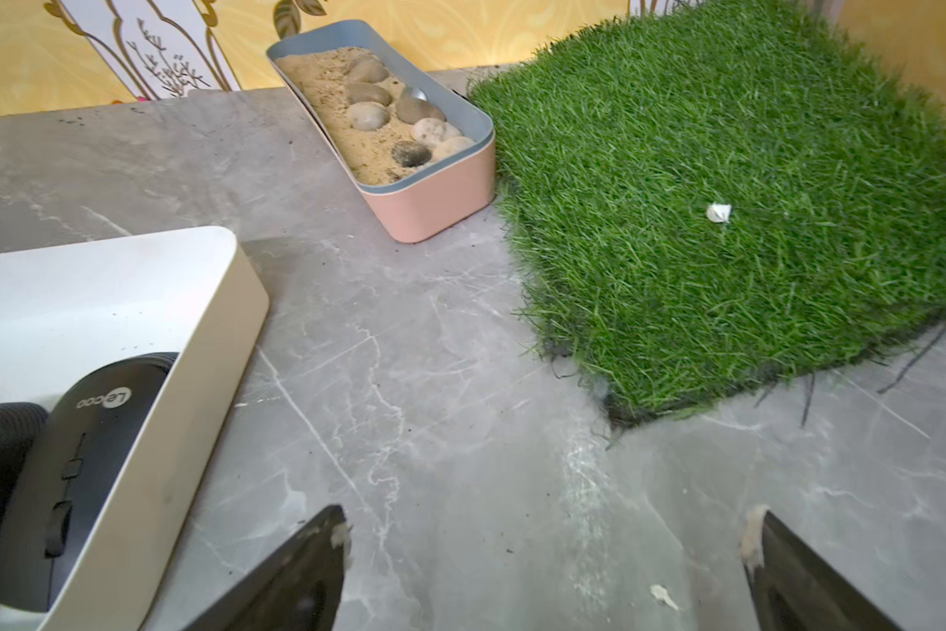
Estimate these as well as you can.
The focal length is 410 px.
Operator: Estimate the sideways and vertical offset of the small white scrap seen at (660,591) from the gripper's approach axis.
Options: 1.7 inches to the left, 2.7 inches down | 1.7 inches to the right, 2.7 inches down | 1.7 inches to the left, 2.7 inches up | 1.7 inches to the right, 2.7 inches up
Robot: 1.7 inches to the right, 2.7 inches down
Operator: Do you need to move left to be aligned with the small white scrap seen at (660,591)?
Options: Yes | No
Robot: No
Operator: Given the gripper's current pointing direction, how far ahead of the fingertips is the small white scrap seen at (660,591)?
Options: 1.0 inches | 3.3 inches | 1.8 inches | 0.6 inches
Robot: 1.0 inches
